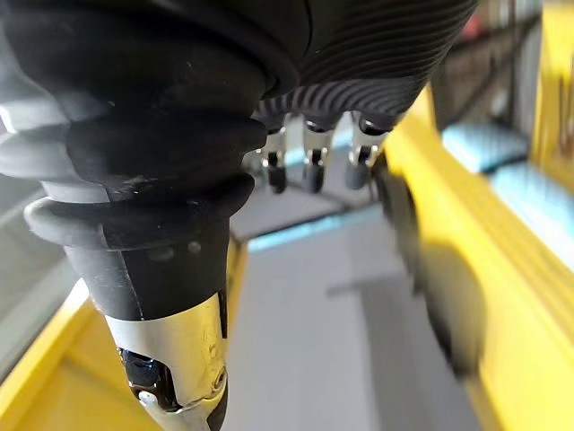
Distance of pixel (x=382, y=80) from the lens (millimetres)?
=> Seen from the camera, pixel (x=382, y=80) lies at a depth of 78 millimetres.
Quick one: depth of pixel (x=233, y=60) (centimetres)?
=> From where the picture was taken, pixel (x=233, y=60) is about 4.7 centimetres away.
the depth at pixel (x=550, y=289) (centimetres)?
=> Pixel (x=550, y=289) sits 23.8 centimetres from the camera.
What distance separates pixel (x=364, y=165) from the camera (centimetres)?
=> The distance from the camera to pixel (x=364, y=165) is 16.9 centimetres.
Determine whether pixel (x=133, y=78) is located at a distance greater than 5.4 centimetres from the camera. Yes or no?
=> no
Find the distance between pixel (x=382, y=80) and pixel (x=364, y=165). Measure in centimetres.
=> The real-world distance between pixel (x=382, y=80) and pixel (x=364, y=165) is approximately 9.4 centimetres.
